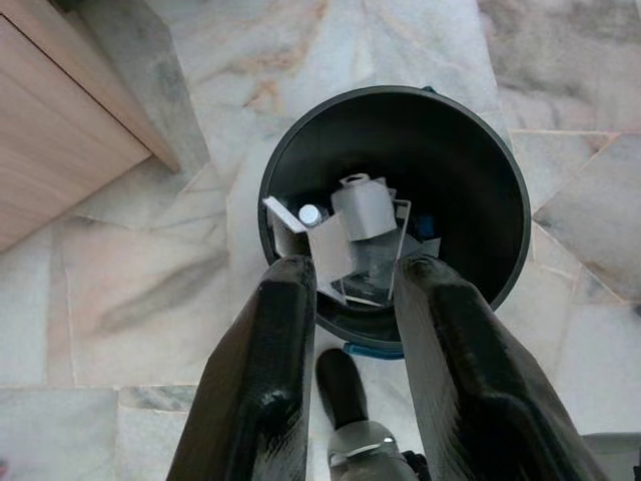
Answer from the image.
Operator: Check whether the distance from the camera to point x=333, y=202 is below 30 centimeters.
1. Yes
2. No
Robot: 2. No
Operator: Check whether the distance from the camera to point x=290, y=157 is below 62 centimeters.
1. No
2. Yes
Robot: 2. Yes
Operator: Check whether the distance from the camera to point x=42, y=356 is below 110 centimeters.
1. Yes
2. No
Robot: 1. Yes
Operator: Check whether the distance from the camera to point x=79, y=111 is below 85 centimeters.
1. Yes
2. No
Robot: 1. Yes
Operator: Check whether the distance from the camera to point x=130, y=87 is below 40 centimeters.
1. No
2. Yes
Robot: 1. No
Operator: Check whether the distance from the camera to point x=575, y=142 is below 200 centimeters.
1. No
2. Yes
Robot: 2. Yes
